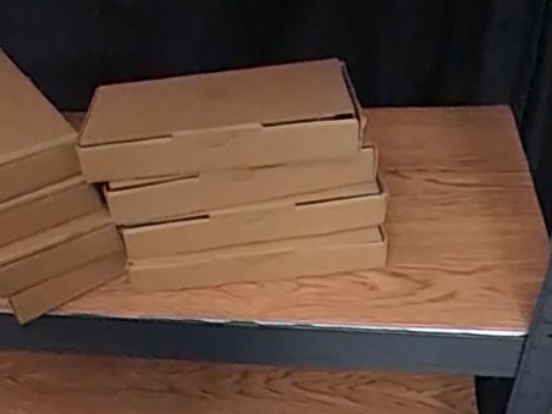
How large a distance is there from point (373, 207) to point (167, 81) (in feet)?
0.629

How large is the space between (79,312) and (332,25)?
0.478 metres

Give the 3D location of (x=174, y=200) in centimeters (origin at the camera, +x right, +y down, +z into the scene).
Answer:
(-7.7, -0.5, 51.4)

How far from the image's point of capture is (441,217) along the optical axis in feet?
2.009

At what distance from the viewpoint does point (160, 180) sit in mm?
506

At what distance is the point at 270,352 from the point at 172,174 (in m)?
0.165

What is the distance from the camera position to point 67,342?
0.571m

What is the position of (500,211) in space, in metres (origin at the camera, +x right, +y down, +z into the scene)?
(0.194, 0.004, 0.610)

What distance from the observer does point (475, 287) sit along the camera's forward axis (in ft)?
1.778

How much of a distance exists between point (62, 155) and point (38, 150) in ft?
0.058

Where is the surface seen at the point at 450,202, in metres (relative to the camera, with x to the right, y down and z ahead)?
(0.155, -0.004, 0.625)

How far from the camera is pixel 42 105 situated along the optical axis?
57.0 centimetres

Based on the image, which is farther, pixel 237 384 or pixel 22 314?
pixel 237 384

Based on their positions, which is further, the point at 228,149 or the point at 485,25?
the point at 485,25

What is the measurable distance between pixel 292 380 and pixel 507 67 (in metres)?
0.479

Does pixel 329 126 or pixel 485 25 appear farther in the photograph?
pixel 485 25

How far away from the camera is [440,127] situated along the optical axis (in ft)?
2.356

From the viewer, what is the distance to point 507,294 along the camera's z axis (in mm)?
535

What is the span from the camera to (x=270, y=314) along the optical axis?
0.538m

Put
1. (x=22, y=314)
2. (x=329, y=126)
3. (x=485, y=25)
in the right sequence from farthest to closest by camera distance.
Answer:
(x=485, y=25)
(x=22, y=314)
(x=329, y=126)

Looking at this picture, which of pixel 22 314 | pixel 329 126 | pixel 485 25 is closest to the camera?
pixel 329 126

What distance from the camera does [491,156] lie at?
0.666m

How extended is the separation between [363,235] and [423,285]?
0.202 ft
